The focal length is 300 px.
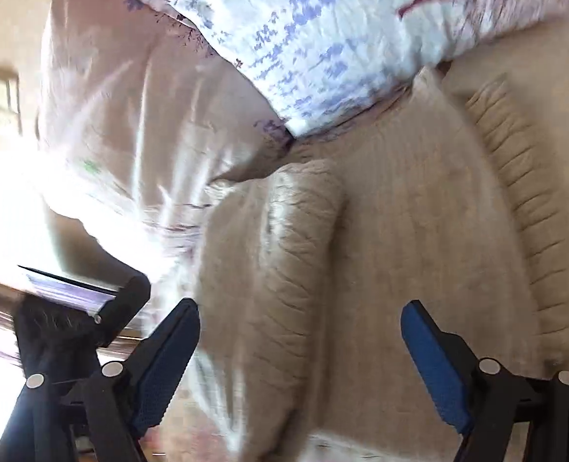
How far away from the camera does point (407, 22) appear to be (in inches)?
5.12

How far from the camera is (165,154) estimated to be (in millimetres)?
299

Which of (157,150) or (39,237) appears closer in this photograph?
(157,150)

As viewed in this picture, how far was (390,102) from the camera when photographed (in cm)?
20.4

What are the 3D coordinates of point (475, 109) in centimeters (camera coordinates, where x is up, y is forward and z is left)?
(6.6, 12.9, -10.2)

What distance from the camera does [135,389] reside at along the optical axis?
6.5 centimetres

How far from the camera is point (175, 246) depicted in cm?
44.9

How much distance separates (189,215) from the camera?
38.4 cm

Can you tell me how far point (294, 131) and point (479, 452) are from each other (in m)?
0.264

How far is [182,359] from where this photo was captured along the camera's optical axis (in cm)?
9.3

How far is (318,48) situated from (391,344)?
181 millimetres

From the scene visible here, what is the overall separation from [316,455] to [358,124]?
0.831ft

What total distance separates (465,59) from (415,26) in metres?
0.056

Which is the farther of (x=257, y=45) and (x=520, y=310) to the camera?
(x=257, y=45)

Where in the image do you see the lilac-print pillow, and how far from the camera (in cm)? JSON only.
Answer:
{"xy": [301, 16], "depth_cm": 15.2}

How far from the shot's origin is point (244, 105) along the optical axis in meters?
0.267

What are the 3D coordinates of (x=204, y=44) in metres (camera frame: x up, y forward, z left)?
(0.169, 0.231, 0.075)

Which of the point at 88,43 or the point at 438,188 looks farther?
the point at 88,43
